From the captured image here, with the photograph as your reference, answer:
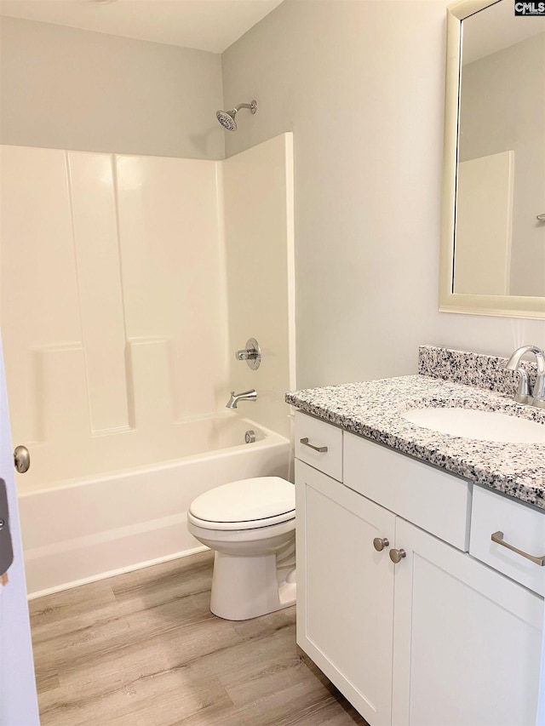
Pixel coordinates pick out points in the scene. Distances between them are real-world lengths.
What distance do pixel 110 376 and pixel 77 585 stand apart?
104cm

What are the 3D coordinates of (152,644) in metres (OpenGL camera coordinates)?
(-0.41, -0.97, -1.91)

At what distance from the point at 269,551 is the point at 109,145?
2.08 metres

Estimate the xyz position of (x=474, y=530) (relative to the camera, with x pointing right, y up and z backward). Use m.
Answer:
(0.38, -0.31, -1.04)

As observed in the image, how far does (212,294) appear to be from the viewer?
3.11 meters

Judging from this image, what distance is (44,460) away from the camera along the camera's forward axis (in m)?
2.73

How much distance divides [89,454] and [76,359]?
1.62 ft

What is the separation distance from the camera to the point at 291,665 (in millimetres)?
1796

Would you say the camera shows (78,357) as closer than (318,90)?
No

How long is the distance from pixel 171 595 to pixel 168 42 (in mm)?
2601

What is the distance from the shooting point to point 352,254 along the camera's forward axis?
213cm

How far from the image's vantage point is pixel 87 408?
112 inches

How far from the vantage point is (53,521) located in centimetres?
220

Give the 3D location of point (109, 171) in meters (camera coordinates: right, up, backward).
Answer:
(-0.81, 0.95, -2.75)

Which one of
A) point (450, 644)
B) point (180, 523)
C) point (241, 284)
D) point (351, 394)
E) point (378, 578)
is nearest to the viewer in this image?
point (450, 644)

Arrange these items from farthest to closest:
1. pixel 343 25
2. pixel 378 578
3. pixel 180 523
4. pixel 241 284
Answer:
pixel 241 284 > pixel 180 523 > pixel 343 25 > pixel 378 578

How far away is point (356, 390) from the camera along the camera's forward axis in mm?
1626

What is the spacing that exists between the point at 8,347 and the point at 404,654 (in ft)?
7.16

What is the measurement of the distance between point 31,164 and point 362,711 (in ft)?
8.34

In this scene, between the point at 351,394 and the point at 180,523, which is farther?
the point at 180,523

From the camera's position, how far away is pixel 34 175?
260 cm

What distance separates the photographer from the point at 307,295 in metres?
2.45

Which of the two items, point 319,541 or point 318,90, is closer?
point 319,541
